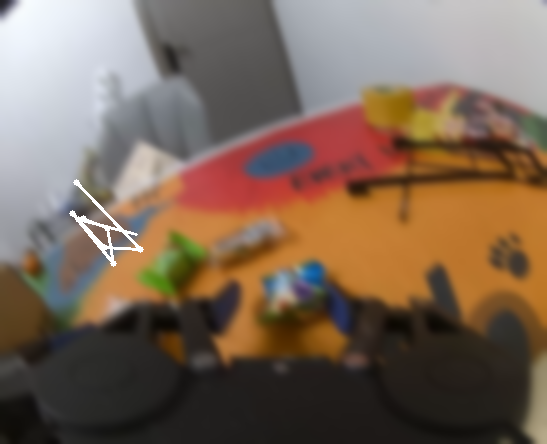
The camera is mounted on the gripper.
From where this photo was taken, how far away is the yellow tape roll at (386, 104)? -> Approximately 30.4 cm.
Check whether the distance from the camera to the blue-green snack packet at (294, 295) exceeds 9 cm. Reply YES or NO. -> YES.
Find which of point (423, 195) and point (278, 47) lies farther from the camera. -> Point (278, 47).
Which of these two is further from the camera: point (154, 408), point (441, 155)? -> Point (441, 155).
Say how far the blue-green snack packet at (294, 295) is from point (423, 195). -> Approximately 16.5 cm.
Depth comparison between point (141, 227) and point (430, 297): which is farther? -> Point (141, 227).
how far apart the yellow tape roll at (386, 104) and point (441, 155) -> Approximately 11.3 cm.
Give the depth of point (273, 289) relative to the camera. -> Approximately 13.5 cm.
